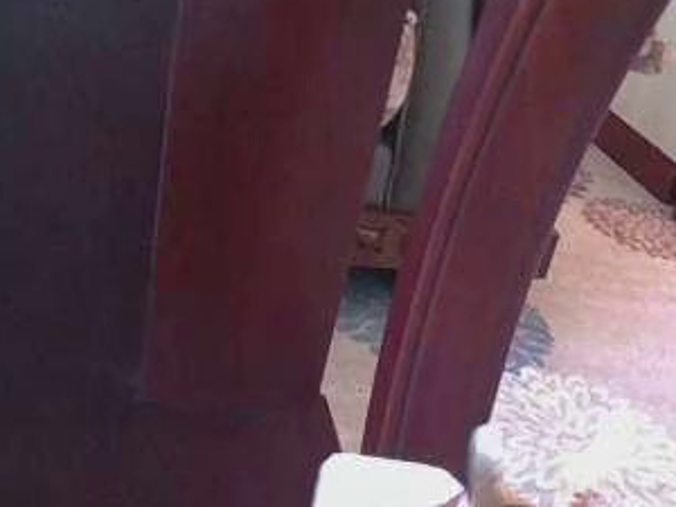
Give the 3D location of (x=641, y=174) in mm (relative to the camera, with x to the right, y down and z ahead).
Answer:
(733, -194, 2098)

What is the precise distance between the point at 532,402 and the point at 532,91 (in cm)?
79.8

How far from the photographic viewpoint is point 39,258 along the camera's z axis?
31.78 inches

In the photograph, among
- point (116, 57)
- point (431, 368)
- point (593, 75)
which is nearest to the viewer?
point (593, 75)

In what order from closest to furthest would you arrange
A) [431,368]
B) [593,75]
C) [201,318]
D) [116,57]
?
[593,75]
[431,368]
[116,57]
[201,318]

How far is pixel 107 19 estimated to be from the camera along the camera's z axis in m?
0.73

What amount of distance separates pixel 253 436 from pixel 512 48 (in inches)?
22.08

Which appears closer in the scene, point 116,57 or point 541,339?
point 116,57

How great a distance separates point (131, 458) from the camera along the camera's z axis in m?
0.81

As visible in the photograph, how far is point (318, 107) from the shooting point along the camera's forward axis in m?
0.79

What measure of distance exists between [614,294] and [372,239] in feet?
1.73

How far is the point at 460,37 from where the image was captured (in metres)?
1.04

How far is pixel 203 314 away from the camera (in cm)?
86.0

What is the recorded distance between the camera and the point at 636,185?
6.764 ft

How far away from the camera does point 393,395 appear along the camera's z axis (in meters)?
0.51

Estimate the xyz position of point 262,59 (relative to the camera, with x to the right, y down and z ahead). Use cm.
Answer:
(-5.8, -15.5, 76.1)

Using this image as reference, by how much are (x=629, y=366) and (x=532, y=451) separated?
326 mm

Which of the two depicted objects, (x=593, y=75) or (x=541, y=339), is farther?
(x=541, y=339)

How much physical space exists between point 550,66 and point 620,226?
1481 mm

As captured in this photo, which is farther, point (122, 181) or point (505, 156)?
point (122, 181)

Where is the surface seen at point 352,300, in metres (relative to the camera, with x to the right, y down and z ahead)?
(0.023, 0.069, 1.282)

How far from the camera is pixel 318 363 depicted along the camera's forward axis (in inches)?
35.69

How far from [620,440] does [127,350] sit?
0.64 metres
